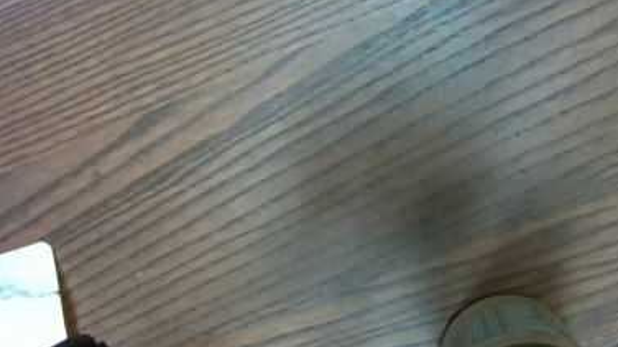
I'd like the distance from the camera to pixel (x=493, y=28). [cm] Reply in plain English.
Relative to the camera, pixel (x=493, y=28) sits at a depth of 24.0 cm.
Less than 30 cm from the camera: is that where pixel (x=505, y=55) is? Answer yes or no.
Yes.
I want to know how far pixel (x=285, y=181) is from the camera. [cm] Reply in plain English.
The camera sees pixel (x=285, y=181) at a depth of 26.8 cm.
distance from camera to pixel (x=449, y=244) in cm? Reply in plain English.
The distance from the camera to pixel (x=449, y=244) is 25.6 cm.
